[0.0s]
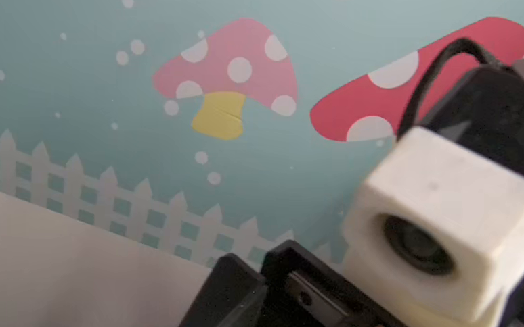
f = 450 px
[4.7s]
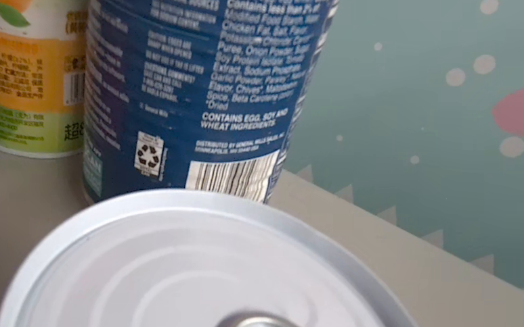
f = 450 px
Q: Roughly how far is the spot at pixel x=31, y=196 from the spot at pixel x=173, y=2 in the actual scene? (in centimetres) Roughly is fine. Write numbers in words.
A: ten centimetres
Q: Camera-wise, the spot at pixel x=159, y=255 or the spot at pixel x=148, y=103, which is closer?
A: the spot at pixel x=159, y=255
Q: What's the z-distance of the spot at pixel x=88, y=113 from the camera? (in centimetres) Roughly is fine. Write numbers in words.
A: sixteen centimetres
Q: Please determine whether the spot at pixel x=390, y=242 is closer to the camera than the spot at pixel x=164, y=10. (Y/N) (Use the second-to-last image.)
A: Y
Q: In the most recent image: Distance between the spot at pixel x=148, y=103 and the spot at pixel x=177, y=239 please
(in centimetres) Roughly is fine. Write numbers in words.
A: seven centimetres
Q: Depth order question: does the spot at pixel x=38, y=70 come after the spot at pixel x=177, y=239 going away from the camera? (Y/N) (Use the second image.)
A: Y
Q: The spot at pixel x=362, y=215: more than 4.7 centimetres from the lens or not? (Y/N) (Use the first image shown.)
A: Y
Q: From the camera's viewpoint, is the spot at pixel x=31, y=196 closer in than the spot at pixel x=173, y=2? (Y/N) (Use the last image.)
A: N
